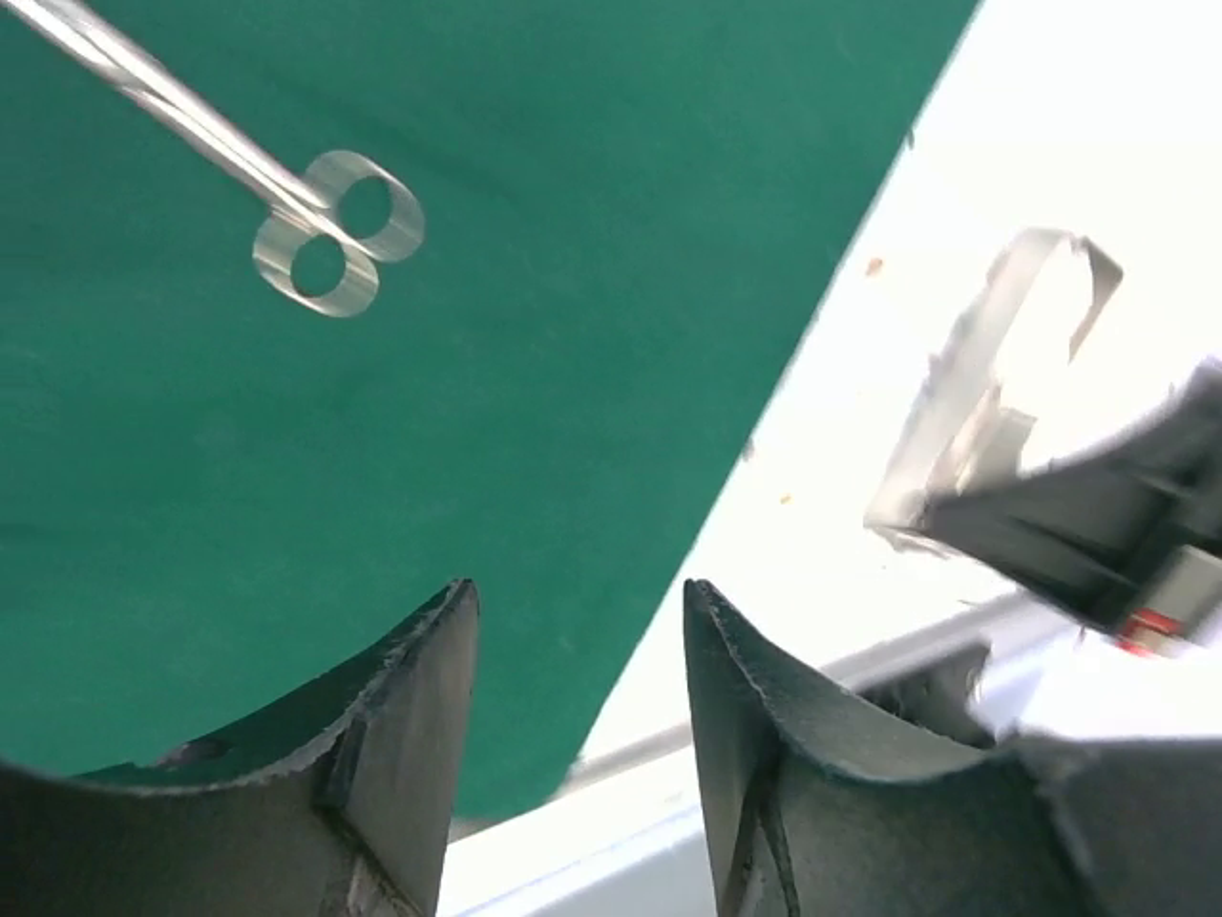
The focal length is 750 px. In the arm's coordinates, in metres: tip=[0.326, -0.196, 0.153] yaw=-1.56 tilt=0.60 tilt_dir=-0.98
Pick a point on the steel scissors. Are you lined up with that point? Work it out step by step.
Steel scissors: pixel (302, 201)
Spot straight below the gripper: (391, 356)
Gap right in the picture ~ -0.018 m
Gap up in the picture ~ 0.052 m
Picture right, in the arm's axes = (cos(yaw), sin(yaw)) = (cos(-1.56), sin(-1.56)) = (0.011, -1.000)
Picture up, in the arm's axes = (-sin(yaw), cos(yaw)) = (1.000, 0.011)
Move = gap right * picture right + gap up * picture up = -0.018 * (0.011, -1.000) + 0.052 * (1.000, 0.011) = (0.052, 0.019) m
Goal = tip + move = (0.326, -0.196) + (0.052, 0.019) = (0.378, -0.177) m
Length of the move = sqrt(0.052**2 + 0.019**2) = 0.055 m
Lined up (within 0.02 m)? 0.055 >= 0.02, so no
